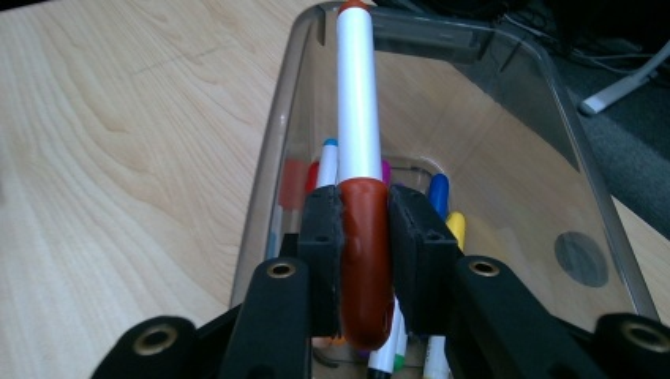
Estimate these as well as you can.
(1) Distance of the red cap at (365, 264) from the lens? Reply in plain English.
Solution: 8.9 cm.
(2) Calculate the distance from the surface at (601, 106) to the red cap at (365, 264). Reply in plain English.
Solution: Looks like 168.1 cm.
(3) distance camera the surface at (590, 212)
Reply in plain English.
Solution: Depth: 16.5 cm.
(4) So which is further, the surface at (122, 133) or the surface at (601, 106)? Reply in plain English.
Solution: The surface at (601, 106), I'd say.
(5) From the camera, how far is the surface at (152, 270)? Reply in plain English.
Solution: It's 24.6 cm away.
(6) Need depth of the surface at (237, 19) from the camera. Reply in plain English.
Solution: Looks like 40.4 cm.
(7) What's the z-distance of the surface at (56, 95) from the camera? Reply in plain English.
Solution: The surface at (56, 95) sits about 31.7 cm away.
